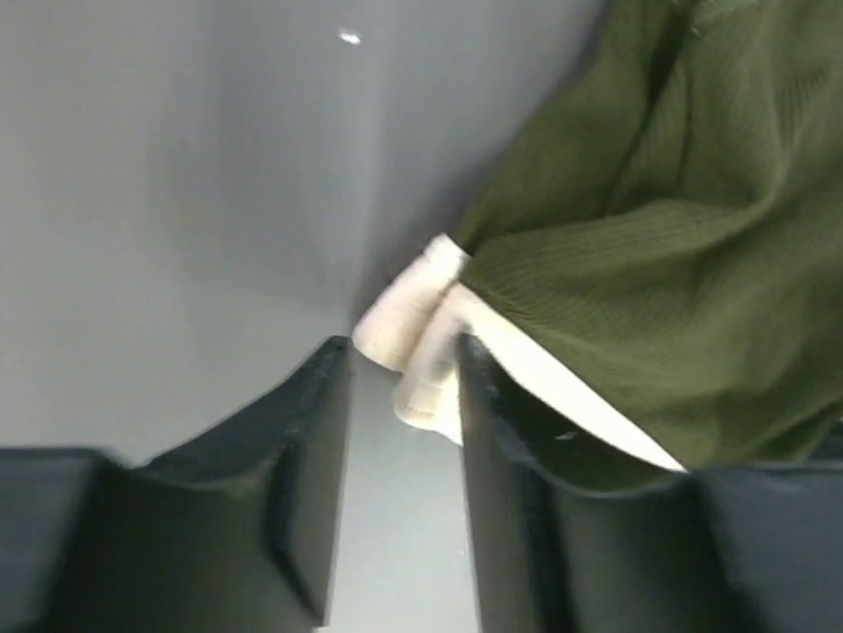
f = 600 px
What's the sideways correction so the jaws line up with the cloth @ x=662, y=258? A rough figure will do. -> Right by 6 centimeters.
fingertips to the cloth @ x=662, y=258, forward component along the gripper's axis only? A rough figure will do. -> Approximately 1 centimeter.
